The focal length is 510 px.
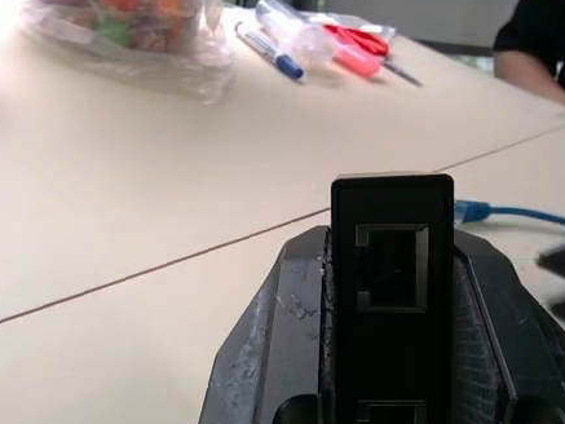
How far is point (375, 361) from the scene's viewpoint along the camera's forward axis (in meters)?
0.078

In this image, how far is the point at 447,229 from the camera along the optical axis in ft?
0.255

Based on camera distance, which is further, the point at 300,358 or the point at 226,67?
the point at 226,67

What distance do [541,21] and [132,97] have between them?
69.4 cm

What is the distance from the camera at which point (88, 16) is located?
0.364 metres

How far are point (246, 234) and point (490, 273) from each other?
176mm

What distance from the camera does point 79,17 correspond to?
365 mm

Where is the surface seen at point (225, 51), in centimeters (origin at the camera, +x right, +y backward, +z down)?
(-4.8, -44.5, -13.9)

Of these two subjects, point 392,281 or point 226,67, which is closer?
point 392,281

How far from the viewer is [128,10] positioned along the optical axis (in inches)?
14.44

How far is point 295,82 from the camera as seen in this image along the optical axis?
18.01 inches

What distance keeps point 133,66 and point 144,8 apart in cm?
4.2

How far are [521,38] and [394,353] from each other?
0.855m

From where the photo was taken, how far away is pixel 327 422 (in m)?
0.060

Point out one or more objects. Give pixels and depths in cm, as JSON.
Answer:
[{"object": "box", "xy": [392, 331], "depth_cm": 7.8}]

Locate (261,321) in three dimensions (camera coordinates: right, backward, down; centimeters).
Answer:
(-0.3, -6.9, 1.5)

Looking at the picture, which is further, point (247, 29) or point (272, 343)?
point (247, 29)

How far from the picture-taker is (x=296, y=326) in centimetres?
6.7
